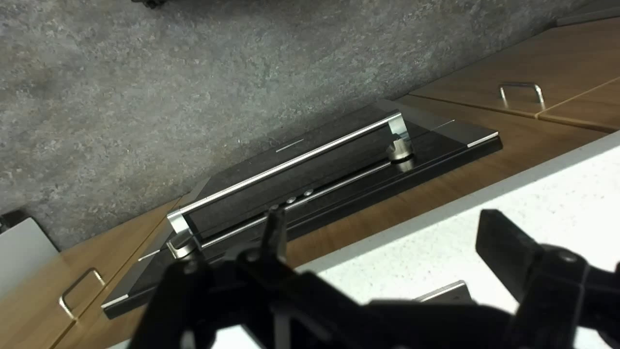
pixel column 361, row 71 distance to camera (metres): 1.138
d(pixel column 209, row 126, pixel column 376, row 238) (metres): 0.942
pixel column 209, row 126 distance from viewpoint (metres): 1.179
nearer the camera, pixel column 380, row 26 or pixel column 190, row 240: pixel column 190, row 240
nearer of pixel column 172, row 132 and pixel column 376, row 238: pixel column 376, row 238
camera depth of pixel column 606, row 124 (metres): 0.393
